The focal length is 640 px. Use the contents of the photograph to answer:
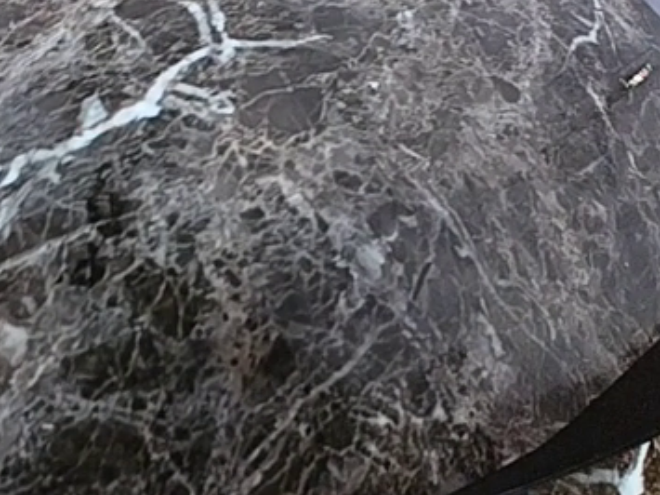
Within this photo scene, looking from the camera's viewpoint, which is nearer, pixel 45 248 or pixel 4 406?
pixel 4 406

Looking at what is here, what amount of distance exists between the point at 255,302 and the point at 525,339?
3.94 inches

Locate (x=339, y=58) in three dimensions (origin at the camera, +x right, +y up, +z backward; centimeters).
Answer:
(0.5, 7.3, -24.1)

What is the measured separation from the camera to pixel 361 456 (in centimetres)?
16.8

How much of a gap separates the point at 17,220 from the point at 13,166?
0.058 ft

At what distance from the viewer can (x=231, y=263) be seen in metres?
0.18

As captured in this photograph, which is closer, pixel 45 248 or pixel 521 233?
pixel 45 248

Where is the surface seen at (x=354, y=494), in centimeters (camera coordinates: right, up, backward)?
(0.8, -6.5, -16.2)

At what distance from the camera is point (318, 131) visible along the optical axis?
0.711ft

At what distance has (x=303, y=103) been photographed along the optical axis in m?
0.22

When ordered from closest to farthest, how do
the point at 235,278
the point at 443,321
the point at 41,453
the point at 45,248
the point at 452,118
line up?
the point at 41,453
the point at 45,248
the point at 235,278
the point at 443,321
the point at 452,118

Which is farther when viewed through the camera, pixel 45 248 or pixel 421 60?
pixel 421 60

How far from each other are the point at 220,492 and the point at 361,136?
5.19 inches

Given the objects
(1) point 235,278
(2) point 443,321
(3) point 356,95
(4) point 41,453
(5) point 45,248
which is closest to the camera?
(4) point 41,453

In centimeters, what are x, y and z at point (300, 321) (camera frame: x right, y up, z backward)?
(-0.8, -2.1, -17.9)

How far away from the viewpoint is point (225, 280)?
17.4 centimetres

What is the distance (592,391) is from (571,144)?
0.406 feet

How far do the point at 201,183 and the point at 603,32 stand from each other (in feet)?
1.05

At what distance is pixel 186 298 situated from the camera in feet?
0.54

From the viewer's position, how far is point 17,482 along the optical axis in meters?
0.12

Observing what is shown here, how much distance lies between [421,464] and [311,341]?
0.05 m

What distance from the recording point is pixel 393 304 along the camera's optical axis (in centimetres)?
19.6

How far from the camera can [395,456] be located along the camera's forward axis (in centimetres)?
17.3
